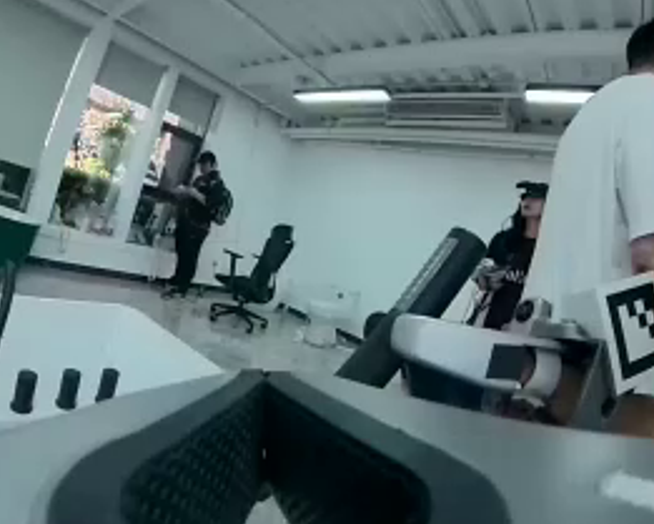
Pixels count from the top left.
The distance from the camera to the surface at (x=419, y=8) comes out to 8 ft.
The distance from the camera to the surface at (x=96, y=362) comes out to 4 ft.
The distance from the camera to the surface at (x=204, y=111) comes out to 14 ft.
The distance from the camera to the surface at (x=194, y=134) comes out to 14 ft.
